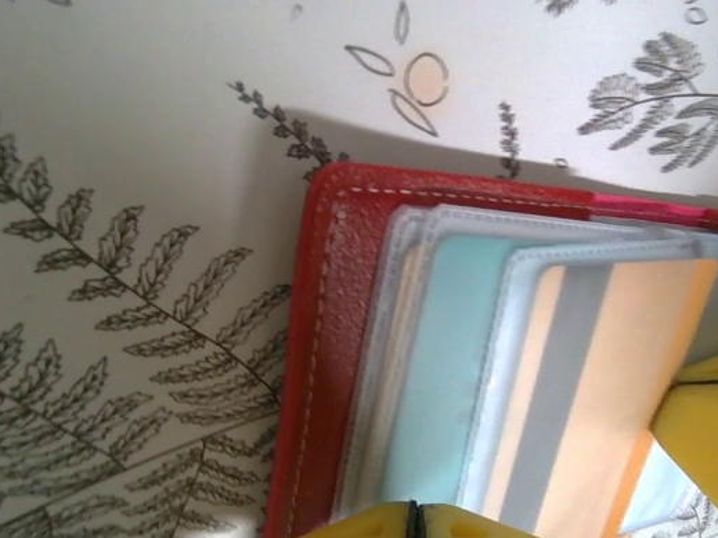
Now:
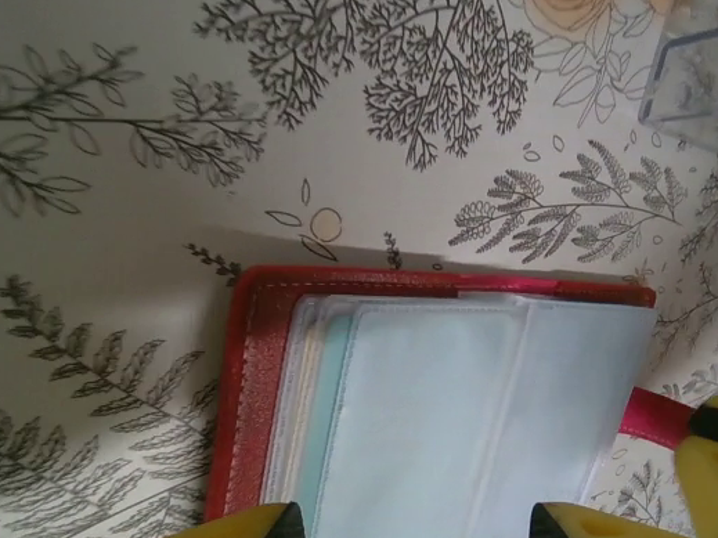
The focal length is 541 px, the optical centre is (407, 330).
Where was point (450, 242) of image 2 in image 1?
[580, 130]
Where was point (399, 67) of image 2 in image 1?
out of view
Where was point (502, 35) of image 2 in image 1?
out of view
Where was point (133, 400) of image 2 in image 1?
[154, 311]
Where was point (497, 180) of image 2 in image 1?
[648, 46]
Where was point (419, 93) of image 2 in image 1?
out of view
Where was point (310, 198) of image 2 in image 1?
[408, 33]
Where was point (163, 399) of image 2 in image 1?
[196, 313]
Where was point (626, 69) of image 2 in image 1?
out of view
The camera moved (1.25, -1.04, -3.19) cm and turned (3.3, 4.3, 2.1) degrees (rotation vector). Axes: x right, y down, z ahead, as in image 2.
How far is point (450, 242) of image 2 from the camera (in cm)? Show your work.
In image 1: (580, 130)
Lens distortion: small
Corrected for the turn = (580, 130) rotated by (-3.3, -4.3, -2.1) degrees = (527, 163)
Shift in y = 163 − 242 = -79 px
Pixels from centre = 163 − 330 = -167 px
Depth = (focal length × move down − pixels from centre × move ahead) / shift = (541 × (-1.04) − (-167) × (-3.19)) / (-79) = (-562.64 − 532.73) / (-79) = -1095.37 / (-79) = 13.9 cm
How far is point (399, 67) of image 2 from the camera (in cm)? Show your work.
In image 1: out of view, so can't triangulate
Depth by eye ≈ 11.0 cm
